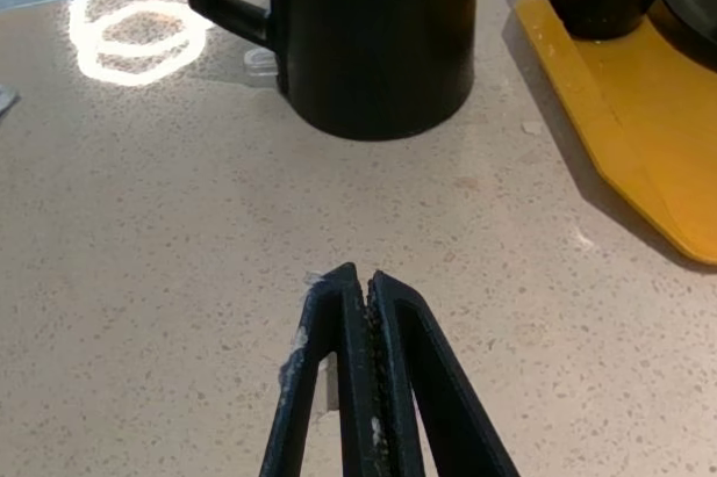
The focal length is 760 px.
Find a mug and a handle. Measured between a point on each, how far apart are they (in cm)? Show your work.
Mug: pixel (363, 24), depth ≈ 45.4 cm
Handle: pixel (228, 11), depth ≈ 51.0 cm
Difference across the image ≈ 9.2 cm
Depth difference = 51.0 - 45.4 = 5.6 cm
Distance = sqrt(difference across the image^2 + depth difference^2) = sqrt(9.2^2 + 5.6^2) = 10.8 cm
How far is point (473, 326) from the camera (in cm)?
42.7
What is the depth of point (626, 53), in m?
0.531
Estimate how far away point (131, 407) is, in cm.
42.9
